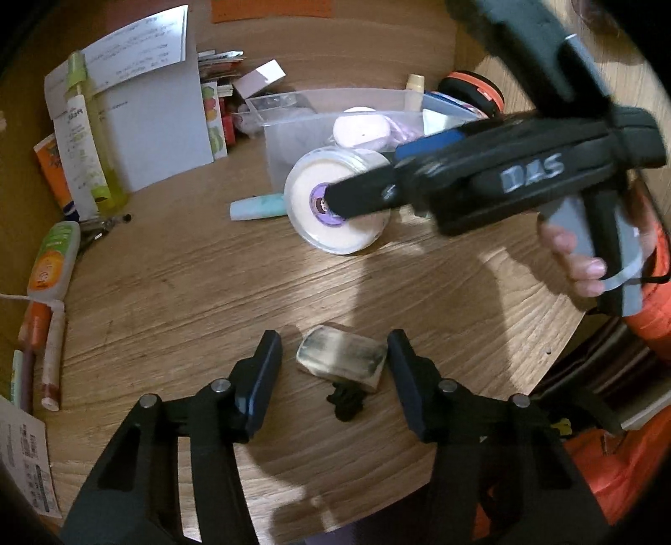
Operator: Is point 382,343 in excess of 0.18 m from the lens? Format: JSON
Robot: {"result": false}
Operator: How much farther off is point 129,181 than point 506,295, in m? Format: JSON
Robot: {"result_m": 0.088}
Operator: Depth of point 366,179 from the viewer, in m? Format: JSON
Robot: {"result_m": 0.099}
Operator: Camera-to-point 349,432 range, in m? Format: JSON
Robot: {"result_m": 0.099}
